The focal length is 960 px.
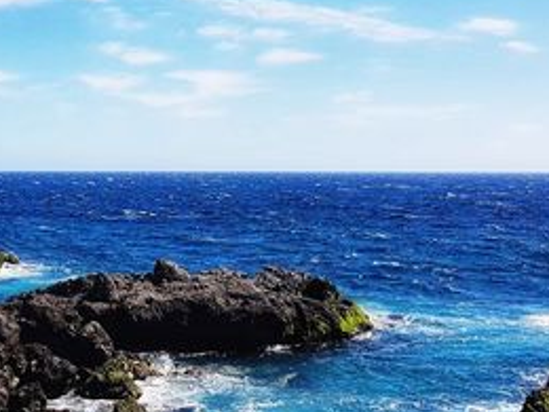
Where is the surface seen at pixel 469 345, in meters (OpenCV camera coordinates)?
(12.16, 8.77, 63.16)

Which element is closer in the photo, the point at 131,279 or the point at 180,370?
the point at 180,370

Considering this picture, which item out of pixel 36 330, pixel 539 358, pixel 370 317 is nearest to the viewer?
pixel 36 330

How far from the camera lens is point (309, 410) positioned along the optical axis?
149ft

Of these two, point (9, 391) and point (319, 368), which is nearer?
point (9, 391)

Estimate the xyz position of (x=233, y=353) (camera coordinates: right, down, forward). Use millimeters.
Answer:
(-2494, 8796, 57616)

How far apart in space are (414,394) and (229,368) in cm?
1012

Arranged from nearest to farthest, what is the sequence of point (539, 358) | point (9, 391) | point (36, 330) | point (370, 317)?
point (9, 391) → point (36, 330) → point (539, 358) → point (370, 317)

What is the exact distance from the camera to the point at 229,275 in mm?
64599

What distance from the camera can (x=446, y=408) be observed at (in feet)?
157

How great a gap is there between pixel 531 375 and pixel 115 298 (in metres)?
23.8

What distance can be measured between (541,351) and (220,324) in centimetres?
2018

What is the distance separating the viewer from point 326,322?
62.3 metres

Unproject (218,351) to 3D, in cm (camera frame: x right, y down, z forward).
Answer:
(-339, 872, 5784)

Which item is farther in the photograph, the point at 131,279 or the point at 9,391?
the point at 131,279

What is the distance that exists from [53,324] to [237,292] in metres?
14.0

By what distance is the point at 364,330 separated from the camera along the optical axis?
215ft

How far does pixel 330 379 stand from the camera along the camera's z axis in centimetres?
5220

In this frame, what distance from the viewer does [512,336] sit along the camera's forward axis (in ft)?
220

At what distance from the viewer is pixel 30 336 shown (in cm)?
5028

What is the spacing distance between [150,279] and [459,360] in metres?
19.7

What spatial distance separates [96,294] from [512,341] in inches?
1078

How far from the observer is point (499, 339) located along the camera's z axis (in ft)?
216
